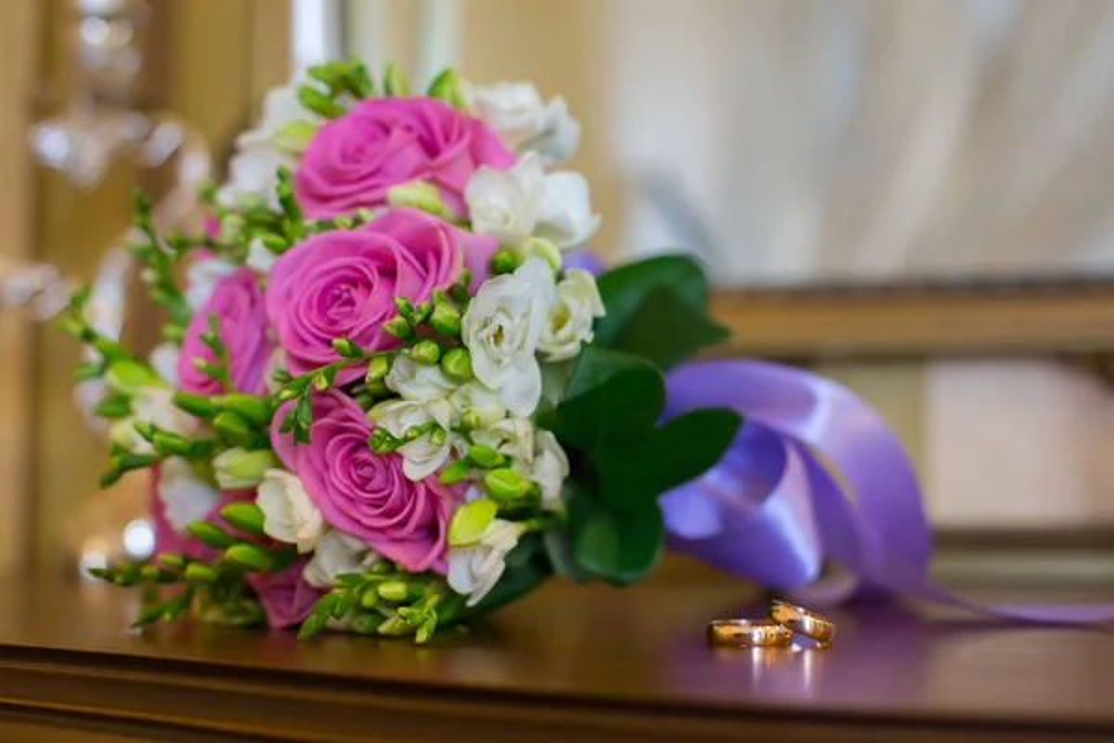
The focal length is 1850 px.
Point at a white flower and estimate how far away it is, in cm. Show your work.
Location: (511, 333)
Opposite edges: (507, 409), (522, 264)
Span in the image = sqrt((522 - 507)**2 + (409 - 264)**2) = 146 px
Actual span ~ 3.9 cm
Distance from the camera = focal length * actual span / span in the image = 1850 * 3.9 / 146 = 49.4 cm
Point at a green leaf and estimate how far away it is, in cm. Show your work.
Location: (667, 457)
Opposite edges: (600, 496), (741, 417)
Span in the image = sqrt((741 - 600)**2 + (496 - 417)**2) = 162 px
Actual span ~ 4.8 cm
Distance from the camera = focal length * actual span / span in the image = 1850 * 4.8 / 162 = 54.8 cm
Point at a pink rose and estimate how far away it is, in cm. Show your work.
Location: (361, 283)
Opposite edges: (275, 331), (470, 233)
Span in the image = sqrt((470 - 275)**2 + (331 - 233)**2) = 218 px
Actual span ~ 6.1 cm
Distance from the camera = focal length * actual span / span in the image = 1850 * 6.1 / 218 = 51.8 cm
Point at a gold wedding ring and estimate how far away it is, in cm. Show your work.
Location: (747, 634)
Opposite edges: (708, 632), (791, 636)
Span in the image = sqrt((791 - 708)**2 + (636 - 632)**2) = 83 px
Actual span ~ 2.2 cm
Distance from the camera = focal length * actual span / span in the image = 1850 * 2.2 / 83 = 49.0 cm
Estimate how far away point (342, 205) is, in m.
0.545
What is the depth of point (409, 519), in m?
0.512
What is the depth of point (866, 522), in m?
0.619
